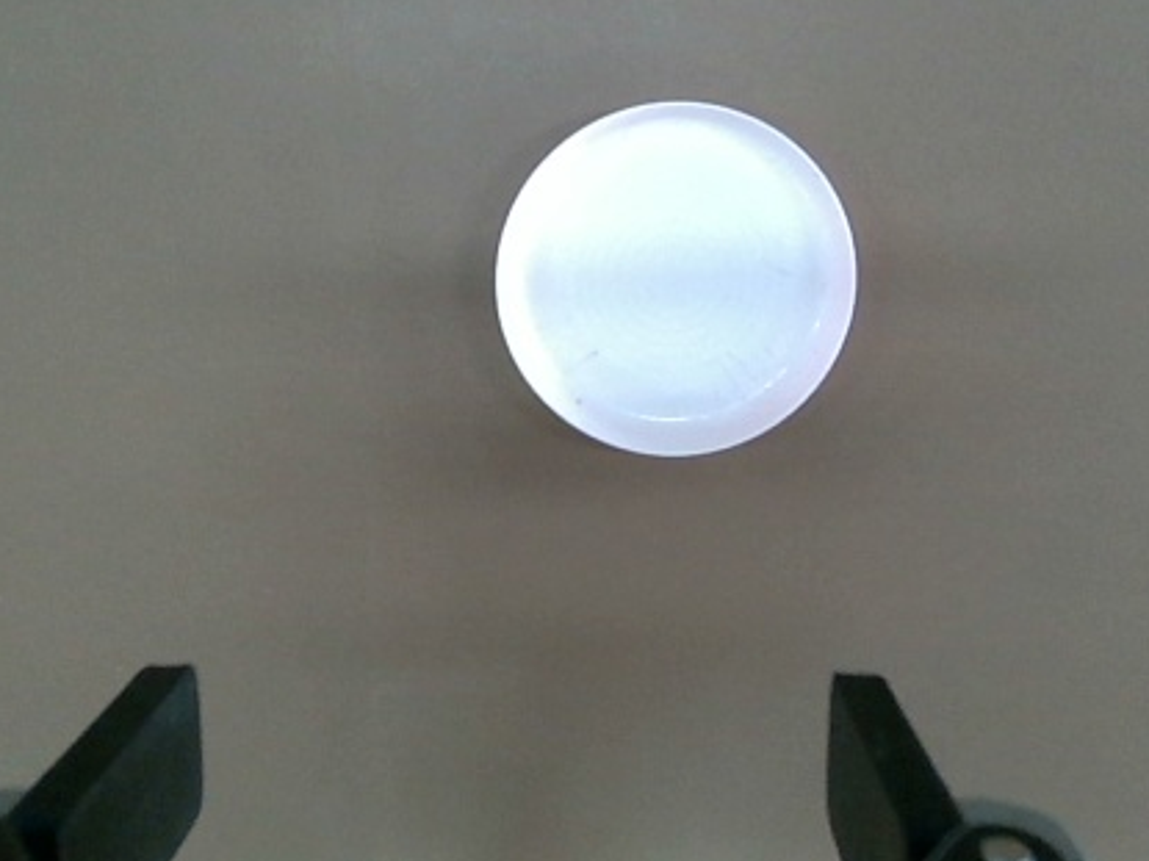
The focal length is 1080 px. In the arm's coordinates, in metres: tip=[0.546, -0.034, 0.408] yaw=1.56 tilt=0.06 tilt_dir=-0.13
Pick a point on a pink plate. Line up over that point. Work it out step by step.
Pink plate: at (676, 278)
Spot straight below the gripper: (571, 283)
Gap right in the picture ≈ 0.056 m
Gap up in the picture ≈ 0.003 m
Picture right, in the arm's axes = (cos(yaw), sin(yaw)) = (cos(1.56), sin(1.56)) = (0.011, 1.000)
Picture up, in the arm's axes = (-sin(yaw), cos(yaw)) = (-1.000, 0.011)
Move = gap right × picture right + gap up × picture up = 0.056 × (0.011, 1.000) + 0.003 × (-1.000, 0.011) = (-0.002, 0.056) m
New position = tip + move = (0.546, -0.034) + (-0.002, 0.056) = (0.544, 0.022) m
Distance to move = √((-0.002)² + 0.056²) = 0.056 m
Lined up before the move (within 0.02 m)? 0.056 ≥ 0.02, so no
